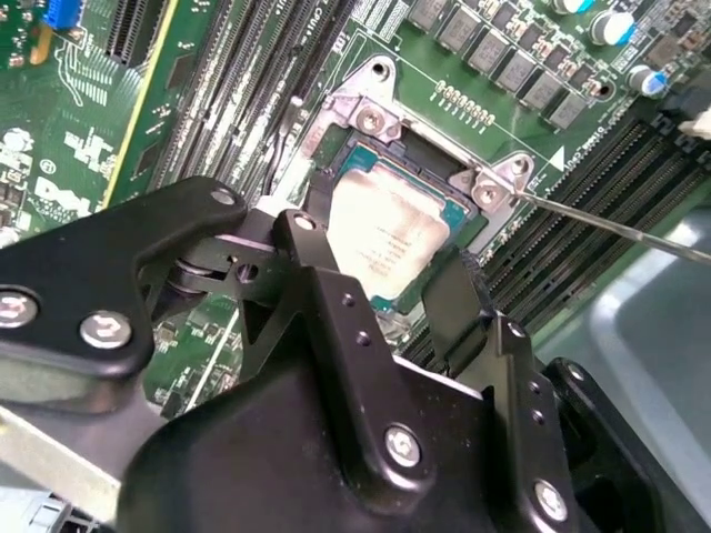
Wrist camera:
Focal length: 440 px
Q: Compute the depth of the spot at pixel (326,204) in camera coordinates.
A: 5.1 inches
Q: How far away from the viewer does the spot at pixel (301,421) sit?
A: 2.6 inches
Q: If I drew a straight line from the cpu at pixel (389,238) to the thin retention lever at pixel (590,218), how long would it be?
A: 2.5 inches
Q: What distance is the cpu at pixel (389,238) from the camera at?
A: 6.1 inches
